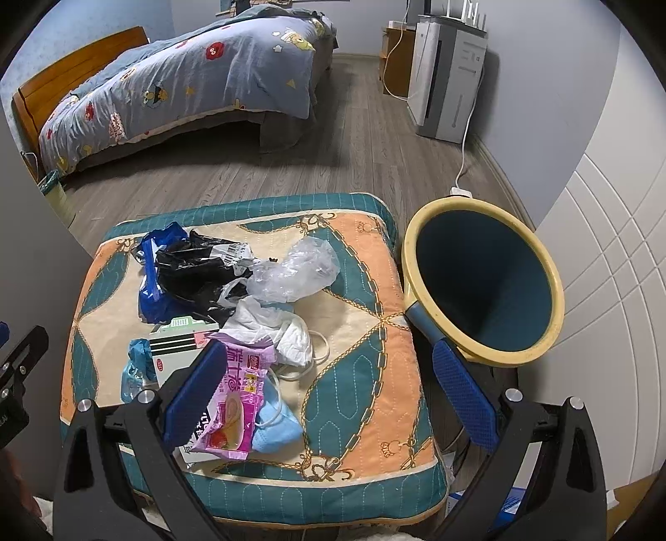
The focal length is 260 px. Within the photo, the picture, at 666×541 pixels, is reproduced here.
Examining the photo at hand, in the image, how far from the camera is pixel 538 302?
11.61 inches

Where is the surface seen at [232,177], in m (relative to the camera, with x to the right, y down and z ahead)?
(-0.342, -0.334, 0.813)

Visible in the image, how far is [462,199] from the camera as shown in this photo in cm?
34.9

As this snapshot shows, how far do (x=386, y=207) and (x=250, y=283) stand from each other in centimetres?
26.9

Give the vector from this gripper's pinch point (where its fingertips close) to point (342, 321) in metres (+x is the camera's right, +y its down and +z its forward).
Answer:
(0.013, 0.015, 0.141)

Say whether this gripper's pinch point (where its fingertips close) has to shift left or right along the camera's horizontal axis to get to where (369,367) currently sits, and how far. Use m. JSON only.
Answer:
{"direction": "right", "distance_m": 0.038}

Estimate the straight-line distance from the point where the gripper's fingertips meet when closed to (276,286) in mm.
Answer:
122

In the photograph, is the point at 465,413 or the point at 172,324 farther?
the point at 172,324

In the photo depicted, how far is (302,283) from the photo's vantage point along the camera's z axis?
24.1 centimetres

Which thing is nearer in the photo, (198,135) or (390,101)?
(198,135)

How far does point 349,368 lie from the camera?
0.792 ft

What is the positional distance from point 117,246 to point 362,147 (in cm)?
89.2

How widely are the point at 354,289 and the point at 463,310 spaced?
32.2cm

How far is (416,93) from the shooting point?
96.7 centimetres

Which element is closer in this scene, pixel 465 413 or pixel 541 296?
pixel 465 413

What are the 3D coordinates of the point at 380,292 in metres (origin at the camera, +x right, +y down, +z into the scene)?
(0.057, 0.022, 0.285)

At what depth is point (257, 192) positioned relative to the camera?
761mm

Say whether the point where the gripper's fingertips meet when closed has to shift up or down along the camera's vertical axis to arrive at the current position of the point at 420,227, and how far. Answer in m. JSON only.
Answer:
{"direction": "up", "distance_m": 0.096}

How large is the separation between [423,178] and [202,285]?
816 millimetres

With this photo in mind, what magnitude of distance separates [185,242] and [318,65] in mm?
1465

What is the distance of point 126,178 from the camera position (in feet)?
2.90

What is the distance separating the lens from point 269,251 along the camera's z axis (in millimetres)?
330

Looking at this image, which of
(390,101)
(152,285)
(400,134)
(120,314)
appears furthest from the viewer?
(390,101)

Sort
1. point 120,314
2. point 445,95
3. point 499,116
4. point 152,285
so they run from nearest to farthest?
point 152,285
point 120,314
point 499,116
point 445,95

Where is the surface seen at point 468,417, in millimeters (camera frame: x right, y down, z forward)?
(48, 50, 69)

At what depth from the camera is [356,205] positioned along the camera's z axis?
0.36 m

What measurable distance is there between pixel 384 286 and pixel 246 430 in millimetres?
211
